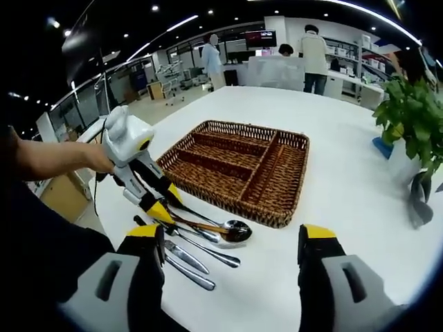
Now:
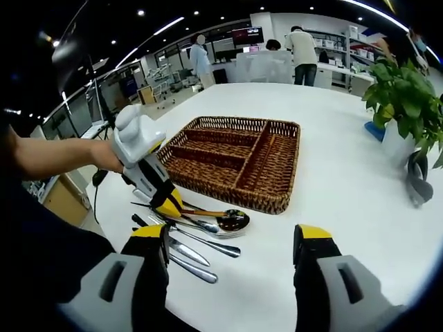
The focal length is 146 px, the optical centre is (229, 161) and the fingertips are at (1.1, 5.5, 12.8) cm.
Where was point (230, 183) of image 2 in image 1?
[235, 193]
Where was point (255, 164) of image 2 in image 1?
[261, 175]
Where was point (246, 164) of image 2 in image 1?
[252, 176]
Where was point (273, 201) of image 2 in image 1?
[276, 217]
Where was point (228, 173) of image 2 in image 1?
[234, 182]
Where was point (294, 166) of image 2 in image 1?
[301, 181]
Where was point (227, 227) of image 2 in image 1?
[229, 237]
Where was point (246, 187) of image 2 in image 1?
[251, 199]
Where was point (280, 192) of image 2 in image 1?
[284, 206]
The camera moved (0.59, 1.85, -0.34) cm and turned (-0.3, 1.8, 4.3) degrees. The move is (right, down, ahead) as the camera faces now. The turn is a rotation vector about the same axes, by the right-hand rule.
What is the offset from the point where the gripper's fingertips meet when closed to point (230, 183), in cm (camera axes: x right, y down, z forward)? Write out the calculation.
In image 1: (235, 193)
Lens distortion: small
Without the rotation = (235, 193) rotated by (0.3, -1.8, -4.3) degrees = (233, 192)
Parallax in y = 192 − 183 = 9 px, too small to triangulate
Depth by eye ≈ 31.1 cm
Right of the camera ≈ 0.1 cm
Down from the camera ≈ 4.8 cm
From the fingertips = (right, down, depth) − fingertips = (0.1, 4.8, 31.1) − (1.1, 5.5, 12.8) = (-1.0, -0.7, 18.3) cm
If I closed now, would that point be between the fingertips? no
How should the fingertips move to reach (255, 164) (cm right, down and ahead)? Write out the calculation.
In image 1: (261, 175)
Lens distortion: small
Without the rotation = (261, 175) rotated by (0.3, -1.8, -4.3) degrees = (257, 172)
Parallax in y = 172 − 164 = 8 px, too small to triangulate
Depth by eye ≈ 34.0 cm
Right of the camera = (x − centre x) × depth / focal length = (255 − 229) × 34.0 / 146 = 6.1 cm
Down from the camera = (y − centre y) × depth / focal length = (164 − 161) × 34.0 / 146 = 0.7 cm
From the fingertips = (right, down, depth) − fingertips = (6.1, 0.7, 34.0) − (1.1, 5.5, 12.8) = (5.0, -4.8, 21.2) cm
If I closed now, would that point be between the fingertips? no
